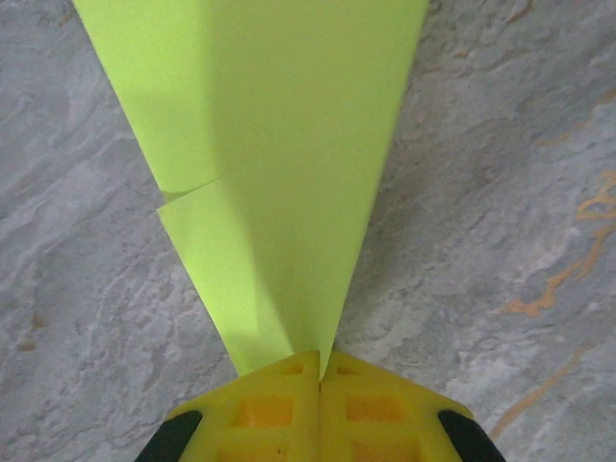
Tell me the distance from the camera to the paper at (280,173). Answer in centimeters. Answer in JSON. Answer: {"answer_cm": 8.7}
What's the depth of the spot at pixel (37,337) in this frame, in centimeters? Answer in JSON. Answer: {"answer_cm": 10.1}
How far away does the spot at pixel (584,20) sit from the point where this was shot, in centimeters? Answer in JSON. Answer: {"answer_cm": 8.4}
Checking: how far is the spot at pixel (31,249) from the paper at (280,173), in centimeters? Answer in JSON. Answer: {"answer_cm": 7.1}
